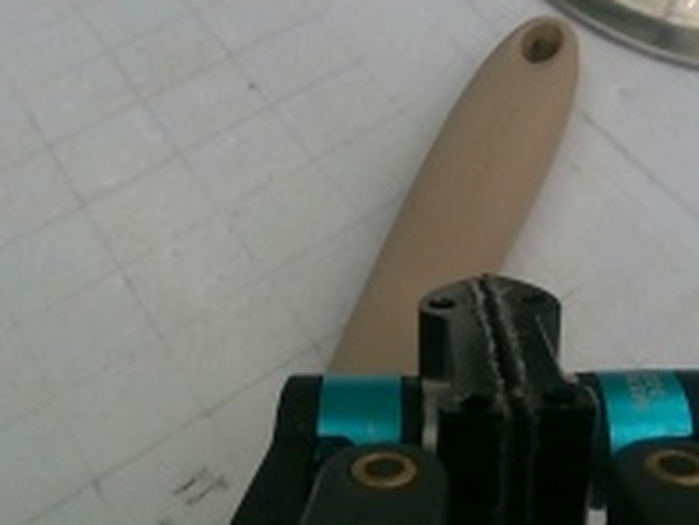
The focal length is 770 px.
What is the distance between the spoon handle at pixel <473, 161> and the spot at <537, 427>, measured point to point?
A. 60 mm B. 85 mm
B

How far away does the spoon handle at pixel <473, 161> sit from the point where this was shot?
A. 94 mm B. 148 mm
B

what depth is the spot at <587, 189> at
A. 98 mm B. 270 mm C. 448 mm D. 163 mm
D

